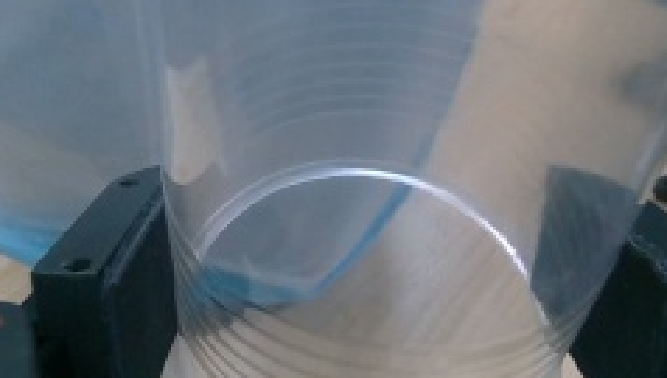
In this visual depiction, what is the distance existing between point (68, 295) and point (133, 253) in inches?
0.41

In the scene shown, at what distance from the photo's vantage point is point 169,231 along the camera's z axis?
9.4 cm

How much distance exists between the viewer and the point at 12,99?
0.143m

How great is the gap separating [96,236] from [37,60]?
70 mm

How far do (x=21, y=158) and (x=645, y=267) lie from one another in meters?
0.159

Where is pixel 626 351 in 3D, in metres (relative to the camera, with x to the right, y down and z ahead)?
(0.041, 0.023, 0.085)

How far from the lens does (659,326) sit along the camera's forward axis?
3.05 inches

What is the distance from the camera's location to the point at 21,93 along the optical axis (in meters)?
0.141

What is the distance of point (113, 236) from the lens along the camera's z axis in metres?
0.082

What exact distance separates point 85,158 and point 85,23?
0.158ft

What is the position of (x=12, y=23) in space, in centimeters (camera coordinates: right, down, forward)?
(-6.6, -3.4, 12.5)

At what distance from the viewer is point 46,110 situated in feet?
0.479

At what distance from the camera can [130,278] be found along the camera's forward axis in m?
0.079

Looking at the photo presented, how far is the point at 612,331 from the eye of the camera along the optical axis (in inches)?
3.45

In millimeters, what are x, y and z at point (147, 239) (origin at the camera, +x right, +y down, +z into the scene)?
(-27, 7, 86)

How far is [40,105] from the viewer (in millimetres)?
145

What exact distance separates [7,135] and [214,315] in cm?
10.4
